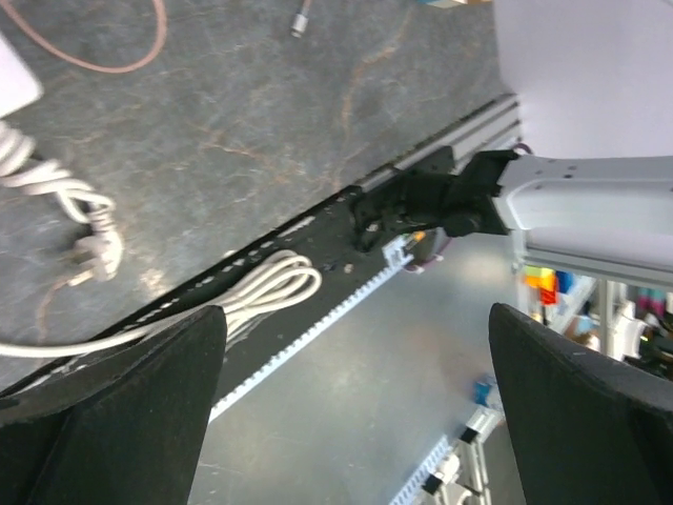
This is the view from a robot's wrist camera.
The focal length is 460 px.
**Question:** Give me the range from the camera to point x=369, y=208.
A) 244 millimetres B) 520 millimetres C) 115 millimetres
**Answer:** B

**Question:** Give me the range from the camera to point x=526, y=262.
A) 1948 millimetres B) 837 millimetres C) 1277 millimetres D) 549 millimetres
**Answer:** B

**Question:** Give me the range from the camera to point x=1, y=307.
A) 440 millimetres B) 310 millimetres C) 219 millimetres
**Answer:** B

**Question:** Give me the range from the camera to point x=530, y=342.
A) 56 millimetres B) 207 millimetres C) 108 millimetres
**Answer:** C

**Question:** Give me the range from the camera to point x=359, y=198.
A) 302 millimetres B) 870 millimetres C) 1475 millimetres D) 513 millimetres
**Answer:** D

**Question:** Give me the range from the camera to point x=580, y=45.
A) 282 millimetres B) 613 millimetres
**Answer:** B

